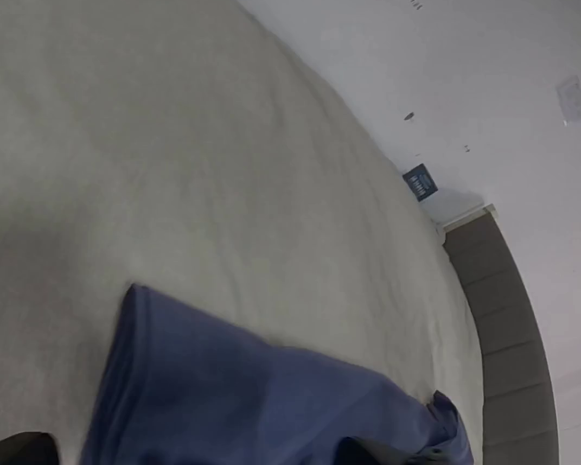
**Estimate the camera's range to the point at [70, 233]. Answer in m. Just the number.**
0.124

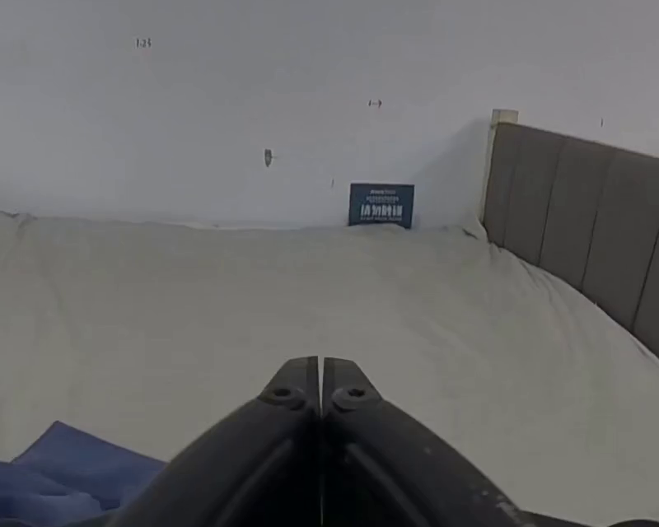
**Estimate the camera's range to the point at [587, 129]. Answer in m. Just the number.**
1.257

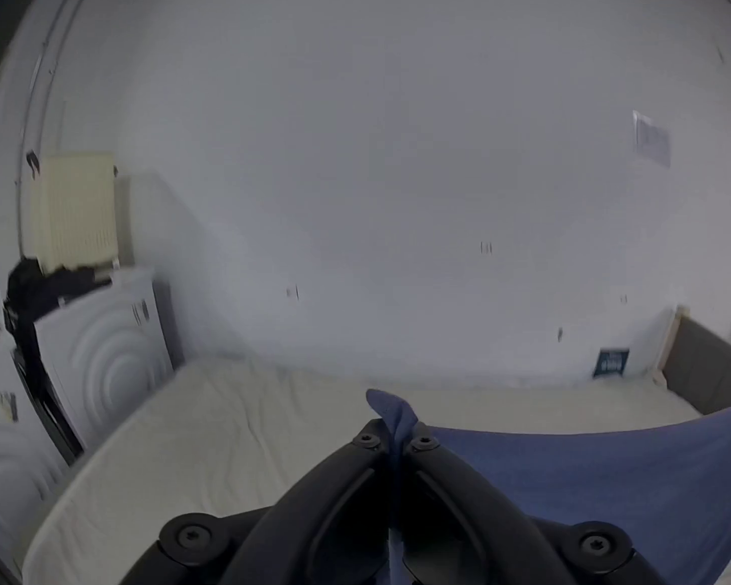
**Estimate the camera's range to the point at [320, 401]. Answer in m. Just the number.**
0.823

